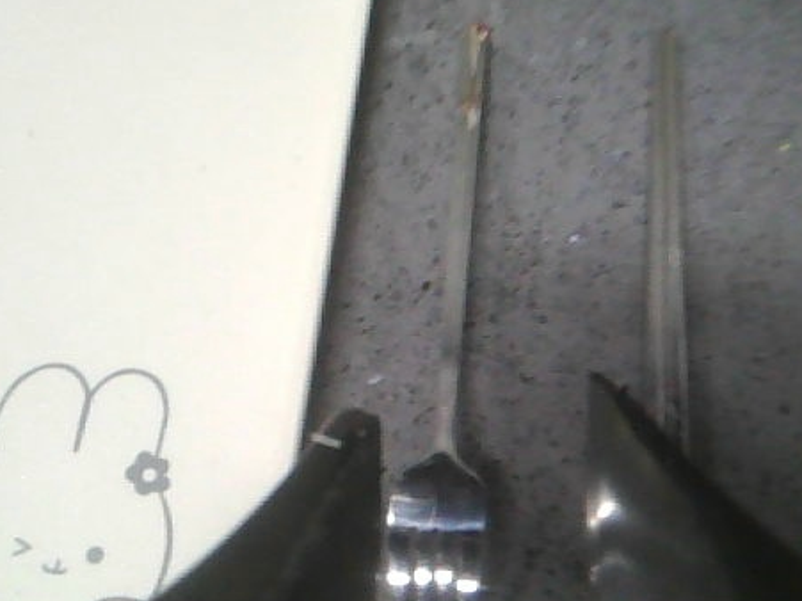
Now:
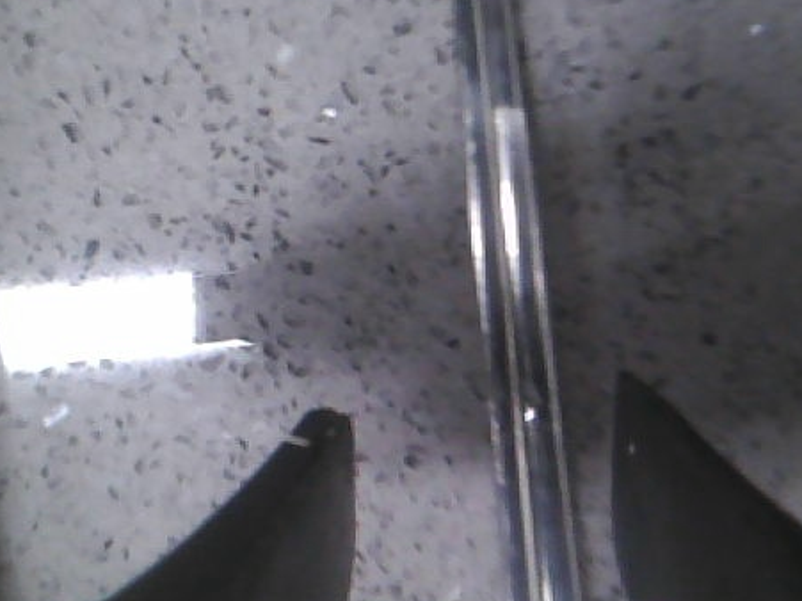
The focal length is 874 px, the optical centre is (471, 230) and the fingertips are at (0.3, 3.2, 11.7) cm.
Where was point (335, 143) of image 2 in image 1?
[572, 254]
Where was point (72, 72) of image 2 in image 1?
[440, 195]
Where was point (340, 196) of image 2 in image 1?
[570, 283]
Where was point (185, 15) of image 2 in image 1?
[506, 180]
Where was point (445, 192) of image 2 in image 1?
[630, 291]
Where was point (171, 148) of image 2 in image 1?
[482, 241]
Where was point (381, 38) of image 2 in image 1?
[606, 207]
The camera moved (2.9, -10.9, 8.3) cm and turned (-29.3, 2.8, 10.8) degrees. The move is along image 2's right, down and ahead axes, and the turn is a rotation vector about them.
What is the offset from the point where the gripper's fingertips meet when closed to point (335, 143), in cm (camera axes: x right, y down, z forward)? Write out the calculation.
Same point in image 1: (572, 254)
Lens distortion: small
Without the rotation = (572, 254) rotated by (29.3, -2.8, -10.8) degrees = (495, -245)
Parallax in y = -245 − 143 = -388 px
Pixels from centre = -245 − 230 = -475 px
Depth = (focal length × move down − pixels from centre × move ahead) ÷ parallax = (874 × (-10.9) − (-475) × 8.3) ÷ (-388) = (-9526.6 − (-3942.5)) ÷ (-388) = -5584.1 ÷ (-388) = 14.4 cm
Right of the camera = (x − centre x) × depth ÷ focal length = (335 − 471) × 14.4 ÷ 874 = -2.2 cm
Down from the camera = (y − centre y) × depth ÷ focal length = (143 − 230) × 14.4 ÷ 874 = -1.4 cm
From the fingertips = (right, down, depth) − fingertips = (-2.2, -1.4, 14.4) − (0.3, 3.2, 11.7) = (-2.5, -4.6, 2.7) cm
Between the fingers? no
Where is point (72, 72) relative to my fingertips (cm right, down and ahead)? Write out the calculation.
Same point in image 1: (440, 195)
Lens distortion: small
Without the rotation = (440, 195) rotated by (29.3, -2.8, -10.8) degrees = (332, -293)
Parallax in y = -293 − 72 = -365 px
Pixels from centre = -293 − 230 = -523 px
Depth = (focal length × move down − pixels from centre × move ahead) ÷ parallax = (874 × (-10.9) − (-523) × 8.3) ÷ (-365) = (-9526.6 − (-4340.9)) ÷ (-365) = -5185.7 ÷ (-365) = 14.2 cm
Right of the camera = (x − centre x) × depth ÷ focal length = (72 − 471) × 14.2 ÷ 874 = -6.5 cm
Down from the camera = (y − centre y) × depth ÷ focal length = (72 − 230) × 14.2 ÷ 874 = -2.6 cm
From the fingertips = (right, down, depth) − fingertips = (-6.5, -2.6, 14.2) − (0.3, 3.2, 11.7) = (-6.8, -5.8, 2.5) cm
Between the fingers? no
